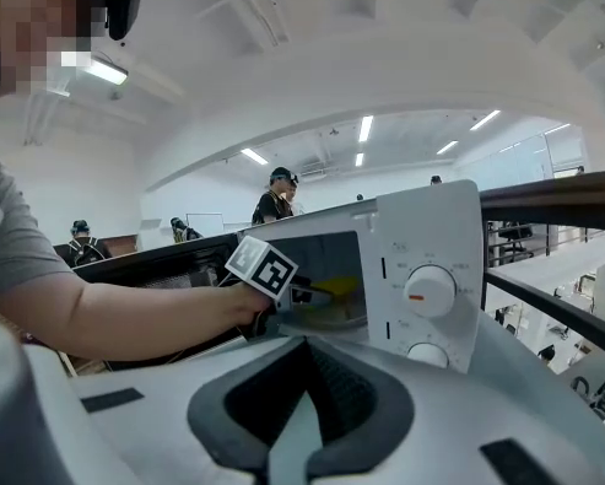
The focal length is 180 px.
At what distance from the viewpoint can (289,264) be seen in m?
0.275

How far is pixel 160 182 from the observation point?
8.030 ft

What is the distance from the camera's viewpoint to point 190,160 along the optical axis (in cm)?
219.6

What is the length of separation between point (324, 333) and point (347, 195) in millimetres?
5672

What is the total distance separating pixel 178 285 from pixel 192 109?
9.570 feet

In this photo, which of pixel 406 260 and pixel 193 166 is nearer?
pixel 406 260

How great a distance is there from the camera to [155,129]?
228.9cm

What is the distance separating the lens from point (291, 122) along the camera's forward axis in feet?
6.005

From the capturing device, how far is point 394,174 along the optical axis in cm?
524.0

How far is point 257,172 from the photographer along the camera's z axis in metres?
5.327

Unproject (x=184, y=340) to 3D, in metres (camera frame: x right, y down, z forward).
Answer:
(-0.158, 0.130, 0.209)

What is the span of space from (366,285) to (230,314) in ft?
0.655

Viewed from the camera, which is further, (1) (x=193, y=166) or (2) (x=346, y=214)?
(1) (x=193, y=166)

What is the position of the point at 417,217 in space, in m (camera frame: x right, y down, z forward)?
(0.085, -0.018, 0.123)

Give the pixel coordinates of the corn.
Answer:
[340,287]

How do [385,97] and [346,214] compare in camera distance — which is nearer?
[346,214]

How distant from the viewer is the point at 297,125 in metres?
1.862

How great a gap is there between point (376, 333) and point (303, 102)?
227.6 cm

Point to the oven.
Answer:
(382,244)
